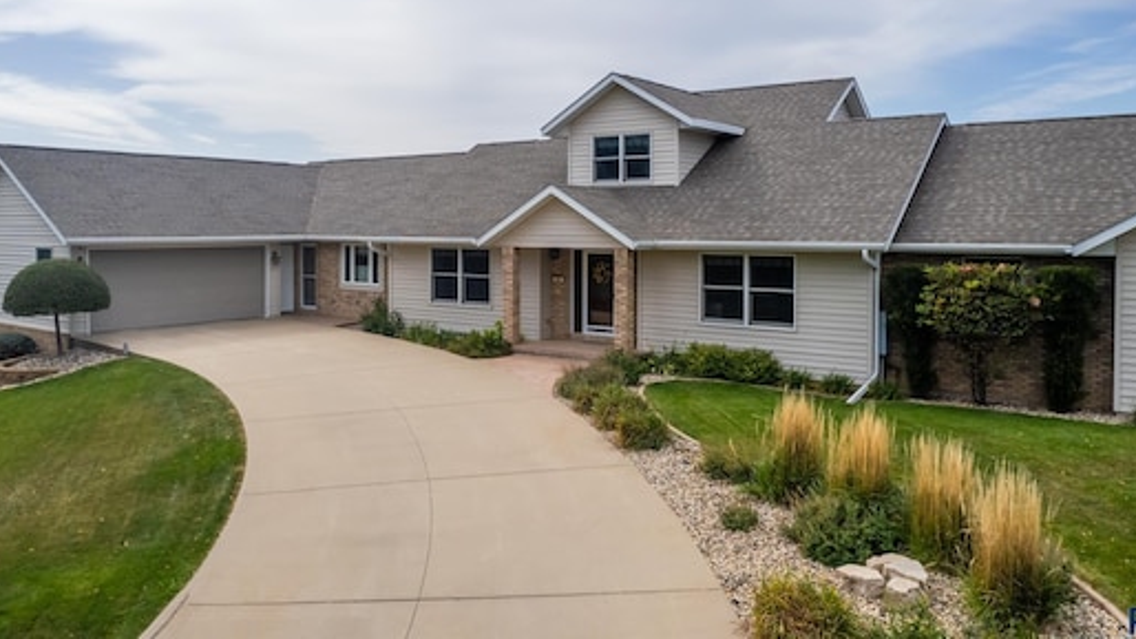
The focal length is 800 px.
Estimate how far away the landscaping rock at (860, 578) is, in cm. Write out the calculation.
Opposite edges: (835, 568), (883, 589)
Actual span ≈ 42.2 cm
Span in the image = √((883 - 835)² + (589 - 568)²) = 52 px
Distance = focal length × actual span / span in the image = 800 × 42.2 / 52 = 649.2 cm
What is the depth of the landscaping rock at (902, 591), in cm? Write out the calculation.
Opposite edges: (883, 593), (925, 593)
Actual span ≈ 33.2 cm
Span in the image = 925 - 883 = 42 px
Distance = focal length × actual span / span in the image = 800 × 33.2 / 42 = 632.4 cm
